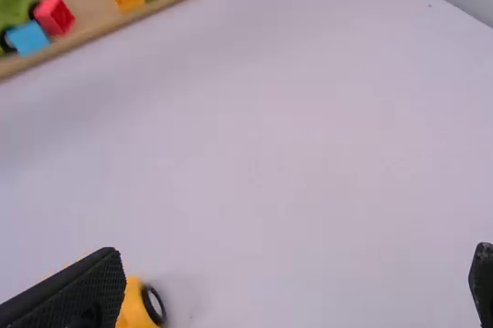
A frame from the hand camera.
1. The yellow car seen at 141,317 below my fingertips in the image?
Yes.
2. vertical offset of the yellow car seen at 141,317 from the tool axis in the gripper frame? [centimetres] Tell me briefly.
The gripper should go 12.3 centimetres down.
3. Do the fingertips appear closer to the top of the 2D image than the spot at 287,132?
No.
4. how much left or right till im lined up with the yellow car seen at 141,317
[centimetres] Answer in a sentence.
The off-center distance of the yellow car seen at 141,317 from the gripper centerline is 9.3 centimetres left.
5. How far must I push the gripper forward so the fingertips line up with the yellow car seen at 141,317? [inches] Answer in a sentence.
The forward distance from the fingertips along the gripper's pointing direction to the yellow car seen at 141,317 is 3.0 inches.
